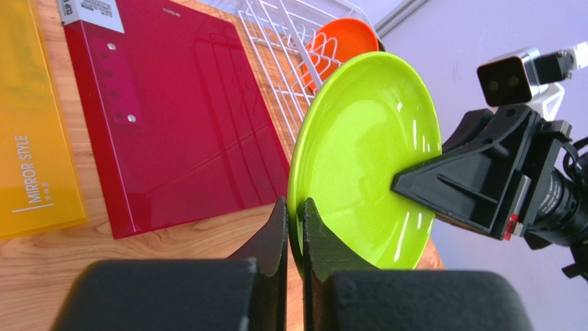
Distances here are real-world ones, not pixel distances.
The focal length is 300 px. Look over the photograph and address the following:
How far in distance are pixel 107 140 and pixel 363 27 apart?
1.498 ft

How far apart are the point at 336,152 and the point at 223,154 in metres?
0.219

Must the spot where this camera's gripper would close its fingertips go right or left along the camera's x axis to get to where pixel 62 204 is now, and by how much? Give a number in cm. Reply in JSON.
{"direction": "left", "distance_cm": 17.1}

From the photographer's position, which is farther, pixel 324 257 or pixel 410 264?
pixel 410 264

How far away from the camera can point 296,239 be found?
93mm

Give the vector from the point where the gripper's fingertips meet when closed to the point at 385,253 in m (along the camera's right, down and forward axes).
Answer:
(0.061, 0.040, 0.057)

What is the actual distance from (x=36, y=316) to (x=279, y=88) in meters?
0.417

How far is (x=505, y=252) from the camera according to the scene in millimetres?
620

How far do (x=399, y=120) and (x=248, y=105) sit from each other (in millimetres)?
276

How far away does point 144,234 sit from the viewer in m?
0.265

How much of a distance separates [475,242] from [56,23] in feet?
2.588

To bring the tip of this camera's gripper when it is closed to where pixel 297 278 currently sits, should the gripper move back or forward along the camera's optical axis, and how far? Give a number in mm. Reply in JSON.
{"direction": "back", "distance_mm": 57}

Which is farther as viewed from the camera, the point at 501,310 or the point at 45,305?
the point at 45,305

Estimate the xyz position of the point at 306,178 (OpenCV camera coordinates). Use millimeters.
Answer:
(4, 5, 149)

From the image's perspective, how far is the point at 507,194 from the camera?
212 mm

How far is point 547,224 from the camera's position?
0.237 m

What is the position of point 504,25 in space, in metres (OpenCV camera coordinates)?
(0.423, -0.292, 0.604)

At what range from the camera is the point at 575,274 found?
0.247 metres

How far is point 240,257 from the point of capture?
7.9 centimetres

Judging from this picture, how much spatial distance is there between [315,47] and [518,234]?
1.580ft

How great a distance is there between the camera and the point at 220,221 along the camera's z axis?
323mm

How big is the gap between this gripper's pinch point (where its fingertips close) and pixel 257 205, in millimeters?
223

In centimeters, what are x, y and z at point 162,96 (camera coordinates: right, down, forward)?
(-15.1, -8.0, 33.2)

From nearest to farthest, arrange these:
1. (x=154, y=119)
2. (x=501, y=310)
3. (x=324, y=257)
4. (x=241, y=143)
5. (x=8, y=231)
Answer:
1. (x=501, y=310)
2. (x=324, y=257)
3. (x=8, y=231)
4. (x=154, y=119)
5. (x=241, y=143)

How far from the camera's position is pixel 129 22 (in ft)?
1.123

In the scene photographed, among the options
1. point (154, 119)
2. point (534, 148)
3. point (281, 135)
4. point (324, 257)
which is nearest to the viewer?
point (324, 257)
